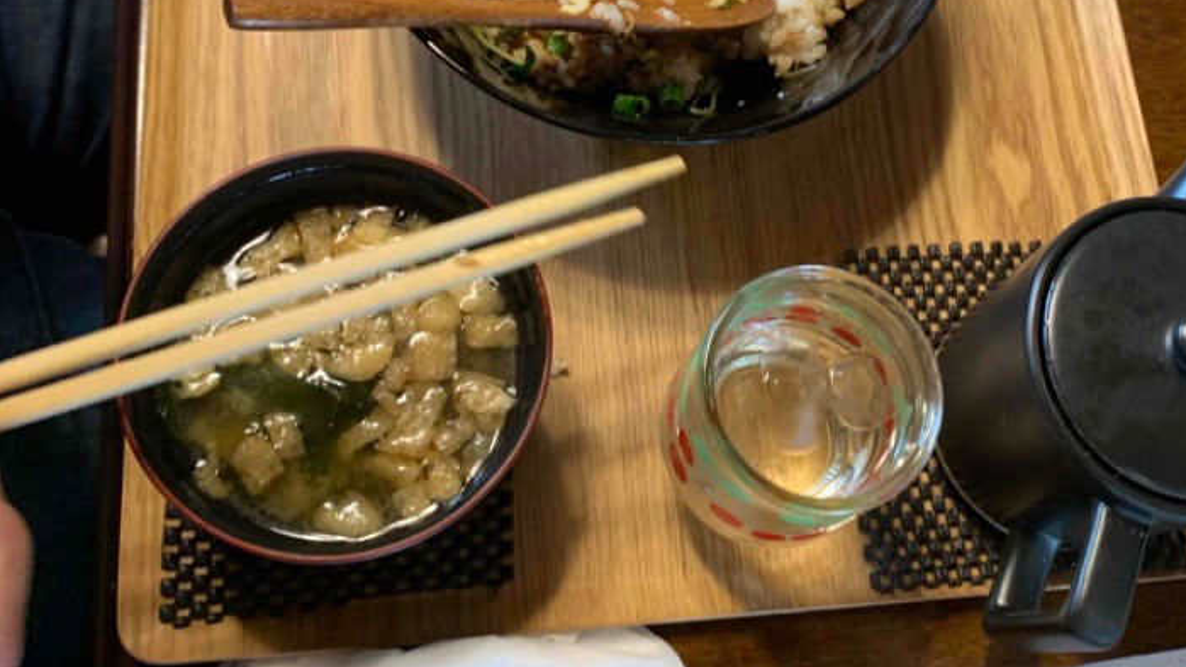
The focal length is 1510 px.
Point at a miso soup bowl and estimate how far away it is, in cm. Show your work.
Position in the image: (250, 219)
Edges: (297, 564), (338, 151)
Size in pixels = sqrt((338 - 297)**2 + (564 - 151)**2) = 415 px
Actual size ~ 12.0 cm
Distance = focal length * actual size / size in pixels = 1510 * 12.0 / 415 = 43.7 cm
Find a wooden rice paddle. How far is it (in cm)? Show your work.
Position in the image: (523, 14)
Edges: (224, 14), (774, 7)
Size in pixels = sqrt((774 - 224)**2 + (14 - 7)**2) = 550 px
Actual size ~ 17.1 cm
Distance = focal length * actual size / size in pixels = 1510 * 17.1 / 550 = 46.9 cm
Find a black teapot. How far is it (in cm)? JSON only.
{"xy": [1135, 387], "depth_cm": 42.0}
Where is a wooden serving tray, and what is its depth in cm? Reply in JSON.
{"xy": [733, 214], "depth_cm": 53.5}
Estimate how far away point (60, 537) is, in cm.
54.2
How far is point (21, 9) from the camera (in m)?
0.60
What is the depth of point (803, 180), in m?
0.54
